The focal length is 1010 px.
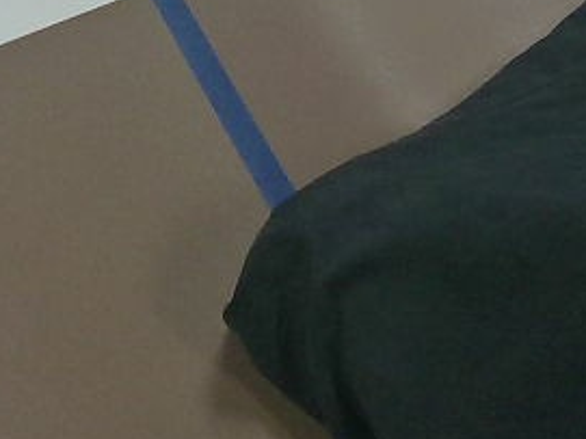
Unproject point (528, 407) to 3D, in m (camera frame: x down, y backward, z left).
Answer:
(0.050, -0.276, -0.063)

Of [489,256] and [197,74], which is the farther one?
[197,74]

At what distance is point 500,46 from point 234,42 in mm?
95

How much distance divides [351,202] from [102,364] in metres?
0.09

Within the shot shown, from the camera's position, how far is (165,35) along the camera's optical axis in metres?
0.36

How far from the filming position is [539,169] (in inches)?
12.16

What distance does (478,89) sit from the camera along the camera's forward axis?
0.34 metres

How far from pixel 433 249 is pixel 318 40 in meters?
0.10

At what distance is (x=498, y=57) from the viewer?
1.149 feet

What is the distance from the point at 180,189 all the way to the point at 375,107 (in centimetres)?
7.2

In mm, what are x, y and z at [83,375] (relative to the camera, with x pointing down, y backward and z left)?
(45, -301, 61)

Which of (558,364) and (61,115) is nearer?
(558,364)

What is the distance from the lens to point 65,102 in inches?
13.66

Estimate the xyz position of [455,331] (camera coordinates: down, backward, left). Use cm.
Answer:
(3.1, -28.4, -4.5)

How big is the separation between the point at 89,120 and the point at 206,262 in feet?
0.23

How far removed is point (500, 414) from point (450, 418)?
0.044ft

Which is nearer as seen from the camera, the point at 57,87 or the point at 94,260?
the point at 94,260

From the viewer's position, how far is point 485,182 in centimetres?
30.3

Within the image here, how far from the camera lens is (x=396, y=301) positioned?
28.7 centimetres

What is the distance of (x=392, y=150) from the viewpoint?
32.2 cm

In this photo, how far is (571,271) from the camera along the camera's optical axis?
0.948ft

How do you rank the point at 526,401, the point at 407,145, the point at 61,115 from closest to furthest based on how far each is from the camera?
the point at 526,401 < the point at 407,145 < the point at 61,115

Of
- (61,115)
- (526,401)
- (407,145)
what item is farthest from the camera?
(61,115)
